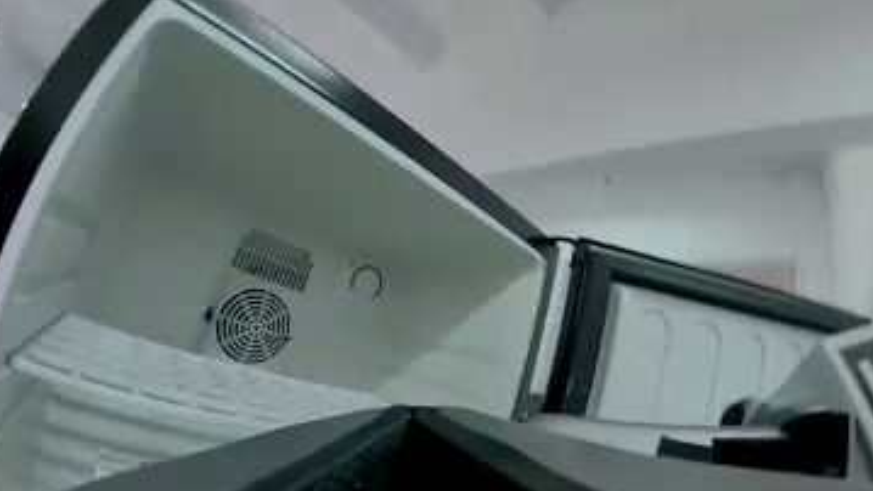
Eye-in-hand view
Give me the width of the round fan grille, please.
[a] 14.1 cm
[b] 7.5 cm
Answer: b
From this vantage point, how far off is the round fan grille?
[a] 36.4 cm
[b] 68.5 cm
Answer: a
